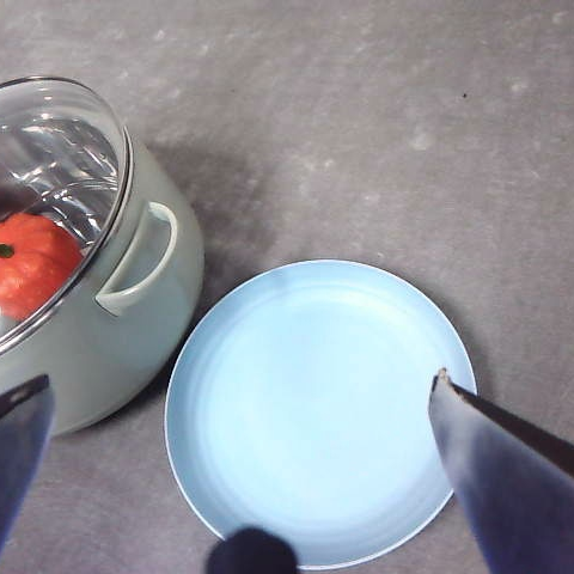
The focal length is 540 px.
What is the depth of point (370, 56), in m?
0.51
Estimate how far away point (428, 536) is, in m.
0.31
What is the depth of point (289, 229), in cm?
44.1
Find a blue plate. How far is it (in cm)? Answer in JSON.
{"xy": [299, 437], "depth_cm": 35.4}
